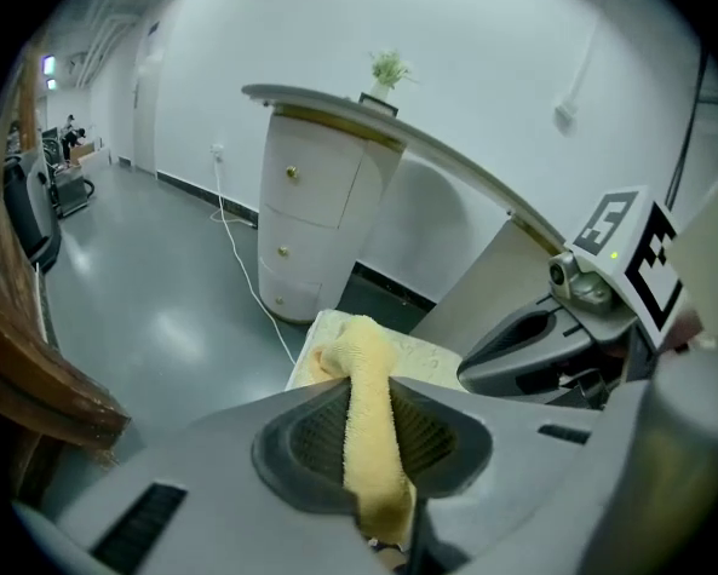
For the yellow cloth at pixel (362,340) versus the white cabinet at pixel (319,212), closer to the camera is the yellow cloth.
Between the surface at (263,218) and the surface at (397,294), the one closer to the camera is the surface at (263,218).
The 3D distance between the yellow cloth at pixel (362,340) and the white cabinet at pixel (319,212) comes to 16.0 inches.
The distance from the camera to the surface at (259,335) comes out to 27.0 inches.
The surface at (263,218) lies at a distance from the surface at (208,191) of about 48.1 inches.
The 3D distance between the surface at (322,201) and the surface at (252,259) comes to 28.4 inches.
The surface at (252,259) appears at a camera distance of 36.8 inches.
The direct distance between the surface at (259,335) and the surface at (397,294) works out to 32.3 inches.
